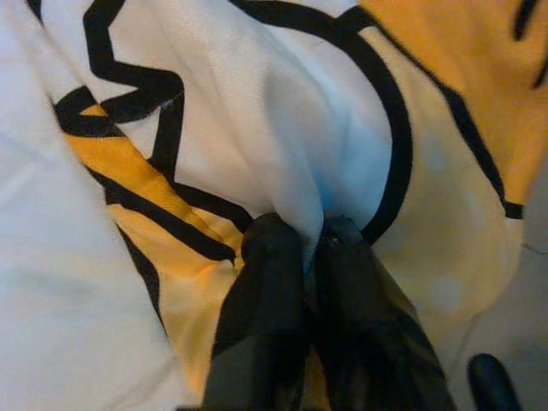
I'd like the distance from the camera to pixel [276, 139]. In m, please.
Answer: About 0.070 m.
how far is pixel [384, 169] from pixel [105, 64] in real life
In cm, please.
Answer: 8.1 cm
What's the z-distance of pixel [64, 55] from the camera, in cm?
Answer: Approximately 9.9 cm.
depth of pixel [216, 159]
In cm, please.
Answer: It's 8.5 cm away.
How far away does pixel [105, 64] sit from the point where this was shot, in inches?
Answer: About 3.7 in.
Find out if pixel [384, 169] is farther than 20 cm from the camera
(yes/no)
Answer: No
